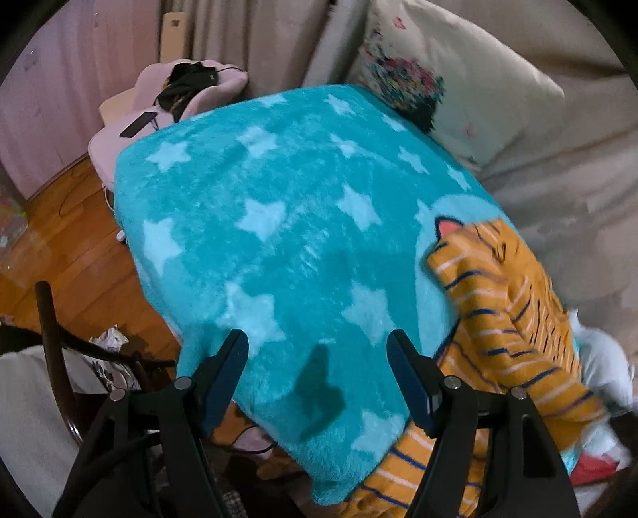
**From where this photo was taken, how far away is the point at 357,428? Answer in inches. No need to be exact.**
approximately 7 in

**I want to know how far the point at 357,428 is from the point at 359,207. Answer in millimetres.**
approximately 221 mm

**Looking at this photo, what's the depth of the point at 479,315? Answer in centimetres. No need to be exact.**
approximately 22 cm

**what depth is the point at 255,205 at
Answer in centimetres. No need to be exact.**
approximately 23 cm

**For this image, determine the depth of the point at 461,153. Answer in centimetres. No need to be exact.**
approximately 38 cm

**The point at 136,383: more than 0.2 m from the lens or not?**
yes

